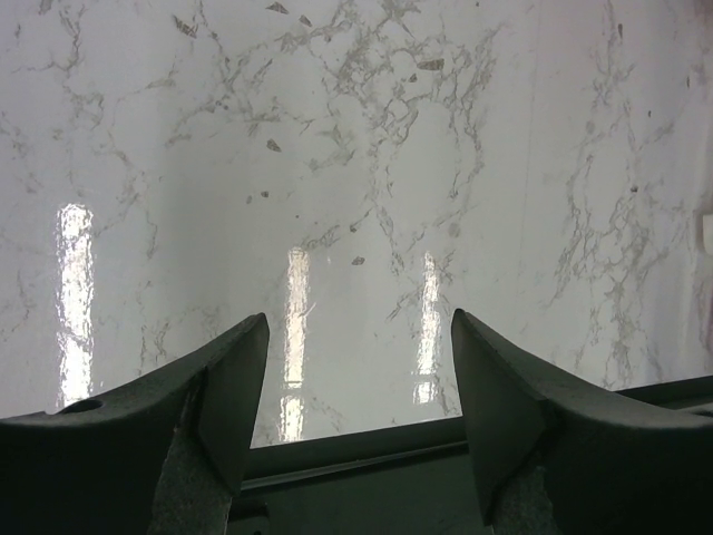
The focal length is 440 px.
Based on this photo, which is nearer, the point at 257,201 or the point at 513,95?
the point at 257,201

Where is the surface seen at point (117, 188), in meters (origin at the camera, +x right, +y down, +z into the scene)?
(-0.148, -0.049, 0.262)

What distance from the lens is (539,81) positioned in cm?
39.8

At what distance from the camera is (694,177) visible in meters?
0.519

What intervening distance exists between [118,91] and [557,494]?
294 millimetres

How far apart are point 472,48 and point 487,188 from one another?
117 millimetres

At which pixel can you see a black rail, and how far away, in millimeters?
(368,457), 362 millimeters

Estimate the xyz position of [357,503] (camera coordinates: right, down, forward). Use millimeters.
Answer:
(-5, 192, 356)

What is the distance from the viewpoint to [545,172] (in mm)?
412

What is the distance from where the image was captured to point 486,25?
1.201 ft

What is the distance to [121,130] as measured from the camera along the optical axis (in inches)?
10.23

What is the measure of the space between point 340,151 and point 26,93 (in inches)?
7.44

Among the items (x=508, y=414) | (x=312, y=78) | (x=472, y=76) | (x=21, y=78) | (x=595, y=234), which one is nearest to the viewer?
(x=508, y=414)

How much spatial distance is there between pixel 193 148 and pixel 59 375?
16.0 cm

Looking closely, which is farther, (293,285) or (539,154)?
(539,154)

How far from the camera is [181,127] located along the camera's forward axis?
27.4 centimetres

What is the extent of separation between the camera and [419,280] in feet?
1.191

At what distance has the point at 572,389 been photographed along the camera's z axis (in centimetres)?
8.3
